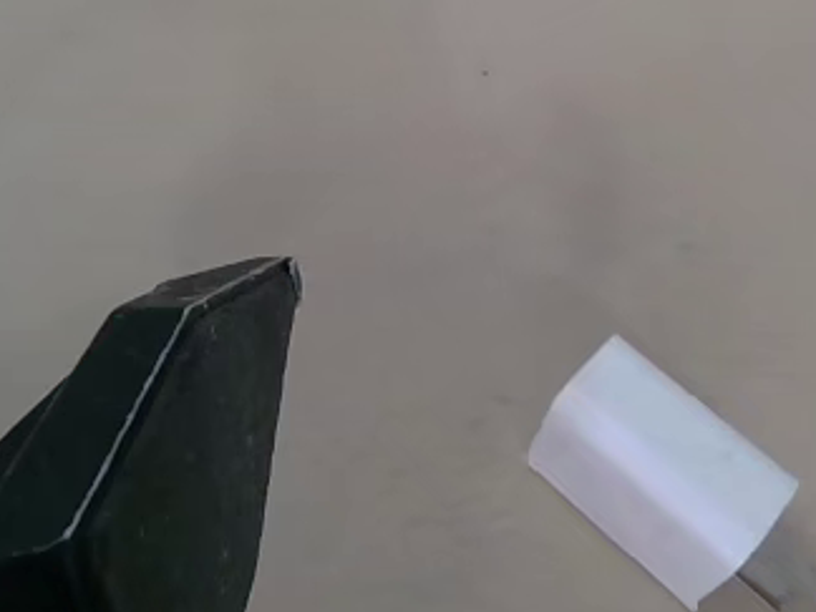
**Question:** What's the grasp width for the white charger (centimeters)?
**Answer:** 3.5cm

